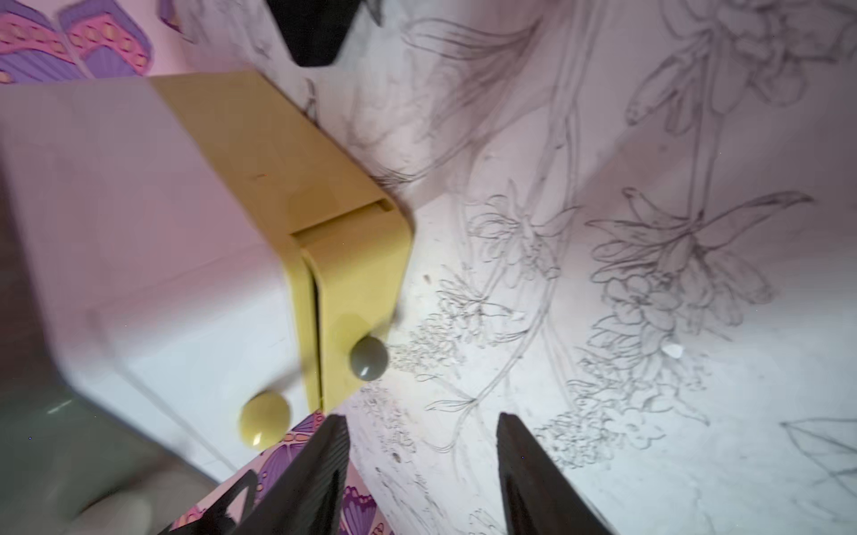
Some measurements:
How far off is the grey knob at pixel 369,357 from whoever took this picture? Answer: About 206 millimetres.
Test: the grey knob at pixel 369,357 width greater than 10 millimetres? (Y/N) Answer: Y.
